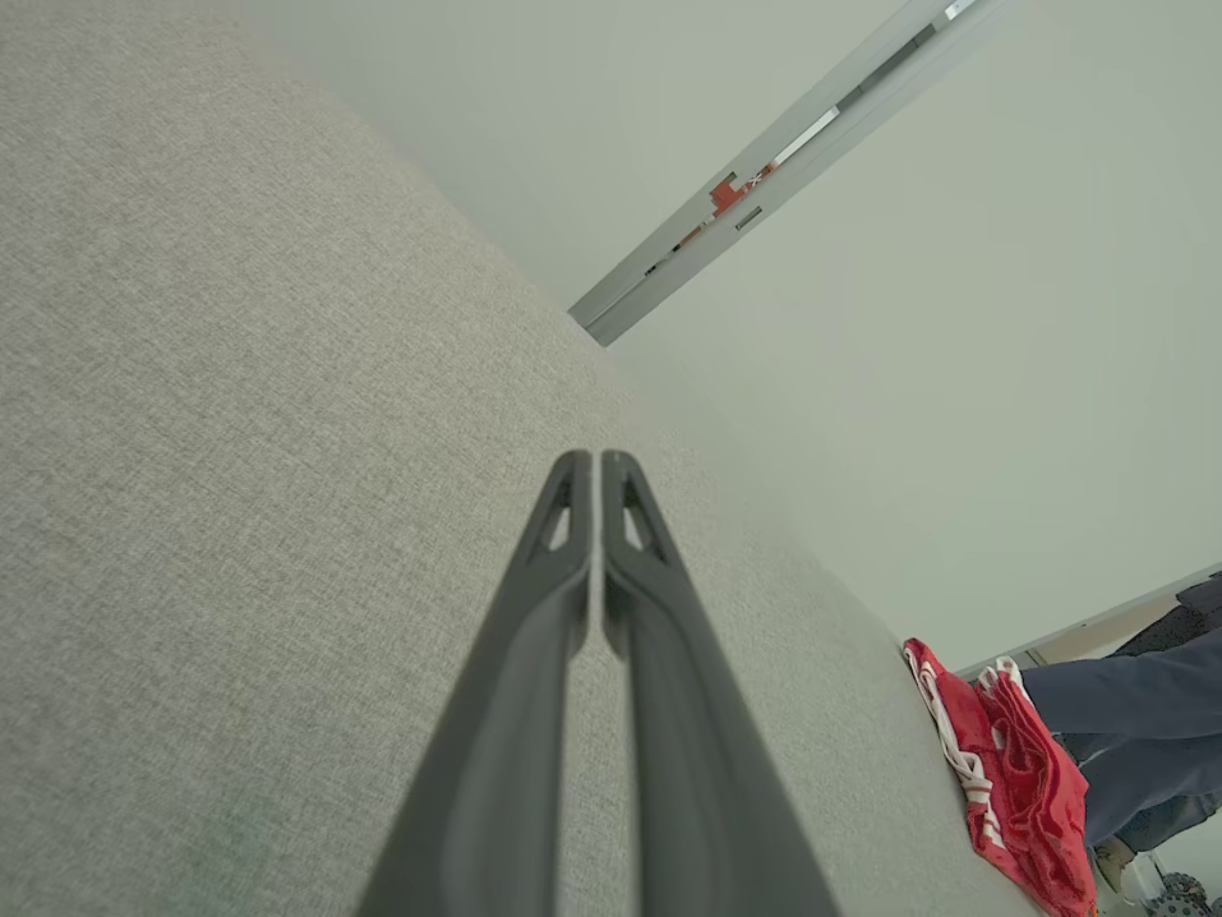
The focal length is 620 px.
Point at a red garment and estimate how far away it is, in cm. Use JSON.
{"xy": [1022, 780], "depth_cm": 48.7}
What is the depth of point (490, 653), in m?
0.067
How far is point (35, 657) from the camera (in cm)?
14.2
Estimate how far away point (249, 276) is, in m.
0.249
